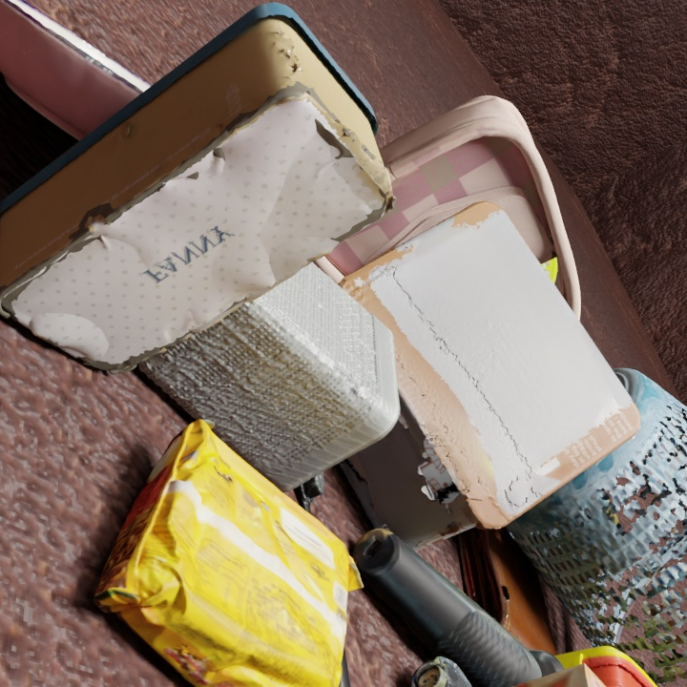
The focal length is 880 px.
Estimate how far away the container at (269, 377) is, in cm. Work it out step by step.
Opposite edges: (214, 432), (389, 330)
Physical size ≈ 10.9 cm
Apparent size = √((389 − 214)² + (432 − 330)²) = 203 px
Distance from the camera = focal length × physical size ÷ apparent size = 880 × 10.9 ÷ 203 = 47.3 cm
